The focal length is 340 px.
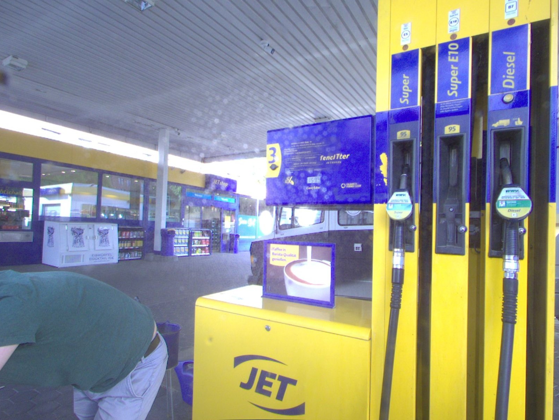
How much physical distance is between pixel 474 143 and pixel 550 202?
298 mm

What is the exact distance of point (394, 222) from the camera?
1.24 m

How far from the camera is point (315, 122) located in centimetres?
143

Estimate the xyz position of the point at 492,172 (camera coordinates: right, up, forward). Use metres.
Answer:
(0.67, 0.11, 1.11)

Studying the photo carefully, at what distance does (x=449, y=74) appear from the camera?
1340 millimetres

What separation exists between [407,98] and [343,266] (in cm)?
457

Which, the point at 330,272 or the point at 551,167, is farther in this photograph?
the point at 330,272

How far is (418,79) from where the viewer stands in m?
1.38

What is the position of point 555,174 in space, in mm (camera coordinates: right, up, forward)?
(994, 121, 1278)

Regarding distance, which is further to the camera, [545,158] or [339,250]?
[339,250]

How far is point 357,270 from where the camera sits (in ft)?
17.6

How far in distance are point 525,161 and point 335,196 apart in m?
0.61

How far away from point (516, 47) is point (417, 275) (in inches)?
169

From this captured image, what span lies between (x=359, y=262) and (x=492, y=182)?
14.5 feet

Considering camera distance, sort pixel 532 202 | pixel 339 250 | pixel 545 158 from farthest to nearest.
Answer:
pixel 339 250
pixel 545 158
pixel 532 202

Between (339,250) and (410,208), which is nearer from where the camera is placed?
(410,208)

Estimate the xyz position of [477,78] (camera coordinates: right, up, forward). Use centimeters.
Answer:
(72, 45, 128)

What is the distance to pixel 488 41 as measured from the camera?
1085 mm

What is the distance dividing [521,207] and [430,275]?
13.4 ft

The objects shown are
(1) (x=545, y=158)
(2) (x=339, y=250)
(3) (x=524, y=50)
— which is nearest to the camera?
(3) (x=524, y=50)

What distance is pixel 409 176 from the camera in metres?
1.36

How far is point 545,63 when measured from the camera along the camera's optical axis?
1.20 m

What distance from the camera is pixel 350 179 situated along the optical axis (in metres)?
1.27
